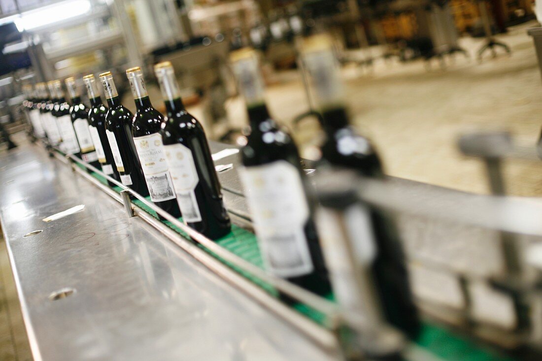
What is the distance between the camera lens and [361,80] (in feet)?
27.9

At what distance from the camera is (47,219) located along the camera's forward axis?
1604 millimetres

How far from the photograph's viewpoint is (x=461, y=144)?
1.71 ft

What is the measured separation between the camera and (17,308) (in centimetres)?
334

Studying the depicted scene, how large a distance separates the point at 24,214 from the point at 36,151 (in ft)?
5.93

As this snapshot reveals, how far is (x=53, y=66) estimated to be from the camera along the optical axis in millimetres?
4707

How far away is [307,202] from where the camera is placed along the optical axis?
2.21ft

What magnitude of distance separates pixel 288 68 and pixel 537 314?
13749 millimetres

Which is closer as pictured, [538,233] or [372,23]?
[538,233]

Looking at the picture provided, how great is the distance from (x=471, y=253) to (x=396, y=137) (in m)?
3.96

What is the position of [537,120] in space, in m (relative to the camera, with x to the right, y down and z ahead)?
(1.85, -0.41, 3.67)

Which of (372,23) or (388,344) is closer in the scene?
(388,344)

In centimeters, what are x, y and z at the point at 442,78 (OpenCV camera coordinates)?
(210, -125, 648)

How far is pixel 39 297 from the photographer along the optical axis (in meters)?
0.98

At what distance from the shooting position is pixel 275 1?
13.7 m

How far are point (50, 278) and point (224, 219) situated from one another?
380mm

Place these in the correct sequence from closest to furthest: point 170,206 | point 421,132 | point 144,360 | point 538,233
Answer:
point 538,233 < point 144,360 < point 170,206 < point 421,132

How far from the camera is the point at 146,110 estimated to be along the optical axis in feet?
3.89

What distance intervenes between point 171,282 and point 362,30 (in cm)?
1009

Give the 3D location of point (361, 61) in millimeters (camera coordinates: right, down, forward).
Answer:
(1546, -2020, 8984)

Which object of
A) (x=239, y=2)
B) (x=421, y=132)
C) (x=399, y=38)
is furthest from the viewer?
(x=239, y=2)

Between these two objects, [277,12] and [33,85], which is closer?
[33,85]

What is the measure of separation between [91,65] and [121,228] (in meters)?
7.78
